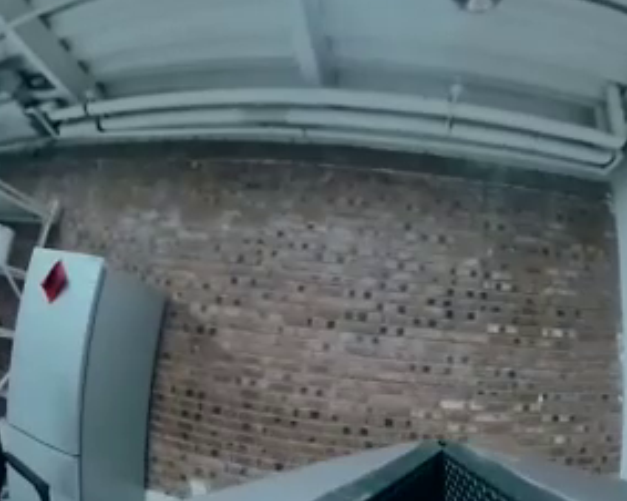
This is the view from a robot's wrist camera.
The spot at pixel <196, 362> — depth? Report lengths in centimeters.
179.1cm
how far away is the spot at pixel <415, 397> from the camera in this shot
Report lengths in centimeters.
147.6cm
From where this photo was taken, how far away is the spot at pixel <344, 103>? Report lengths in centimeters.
164.9cm
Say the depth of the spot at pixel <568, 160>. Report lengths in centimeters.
151.7cm
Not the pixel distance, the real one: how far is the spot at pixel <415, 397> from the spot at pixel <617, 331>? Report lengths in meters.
1.212m
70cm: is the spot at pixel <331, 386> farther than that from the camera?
yes
